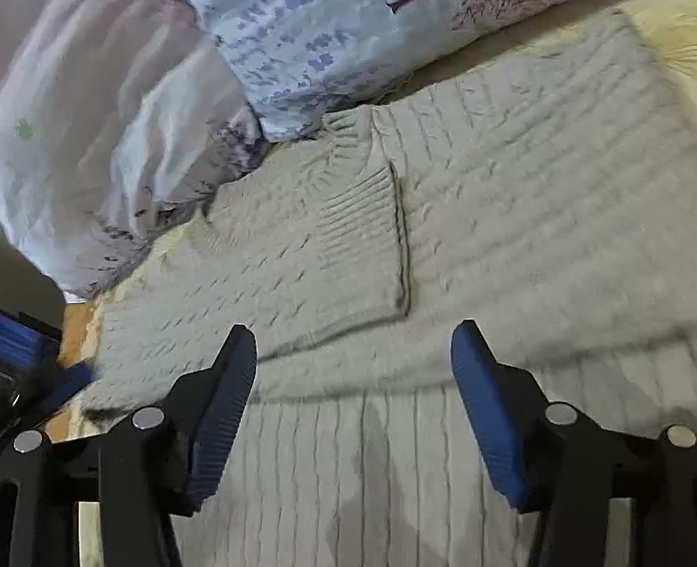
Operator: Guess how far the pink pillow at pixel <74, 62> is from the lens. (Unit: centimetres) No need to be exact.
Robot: The depth is 28 cm.
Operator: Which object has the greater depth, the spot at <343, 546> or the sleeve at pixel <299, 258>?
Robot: Farther: the sleeve at pixel <299, 258>
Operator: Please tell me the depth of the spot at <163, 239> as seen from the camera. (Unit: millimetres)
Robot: Approximately 435 mm.
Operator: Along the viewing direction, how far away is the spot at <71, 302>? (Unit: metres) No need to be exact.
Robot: 0.68 m from the camera.
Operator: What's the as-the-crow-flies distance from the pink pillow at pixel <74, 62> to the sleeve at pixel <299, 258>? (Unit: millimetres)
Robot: That's roughly 263 mm.
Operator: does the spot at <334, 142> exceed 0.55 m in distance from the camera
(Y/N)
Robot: N
